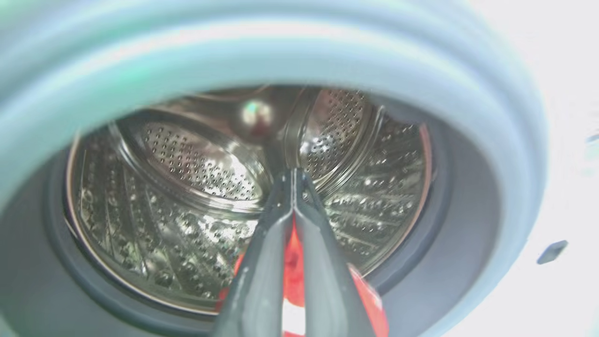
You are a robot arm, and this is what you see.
(1) Judge whether the spot at <334, 32> lies more than 10 centimetres away from the camera. Answer yes or no.
Solution: No.
(2) Let me know the depth of the spot at <539, 314>.
Solution: Around 20.2 centimetres.
(3) Which is the far one, the spot at <543, 321> or the spot at <290, 40>?
Solution: The spot at <543, 321>.
(4) What's the spatial distance between the spot at <334, 32> and the spot at <290, 40>?
Solution: Around 1.3 centimetres.
(5) need distance the spot at <539, 314> to the spot at <529, 311>
Solution: Around 1.2 centimetres.
(6) Which is at a greater distance from the camera, the spot at <503, 318> or the spot at <267, 18>?
Solution: The spot at <503, 318>.
(7) Find the distance between the spot at <529, 311> and the camera.
Solution: Around 20.2 centimetres.
(8) how far is it the spot at <503, 318> to the spot at <543, 321>
Solution: Around 3.8 centimetres.
